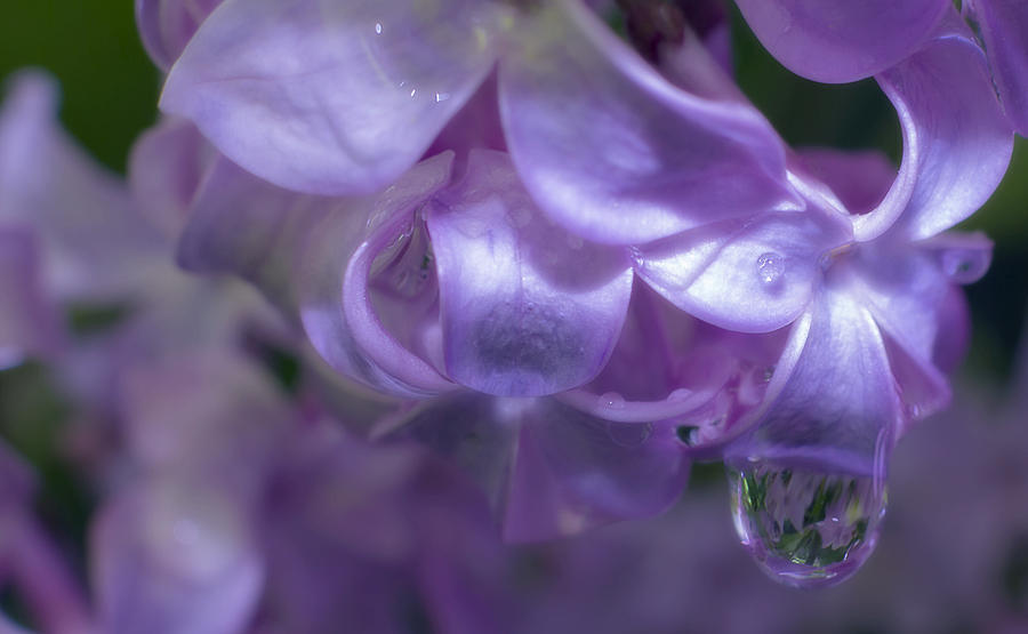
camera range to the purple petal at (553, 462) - 2 inches
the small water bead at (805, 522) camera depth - 2 inches
